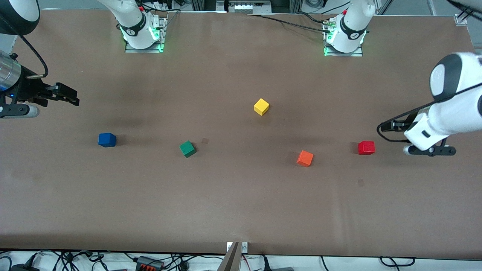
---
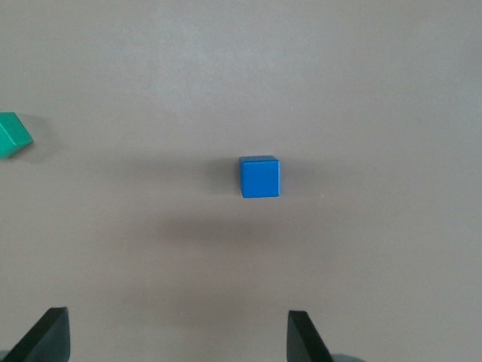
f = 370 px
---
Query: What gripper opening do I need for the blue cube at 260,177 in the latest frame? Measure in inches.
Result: 2.1 inches.
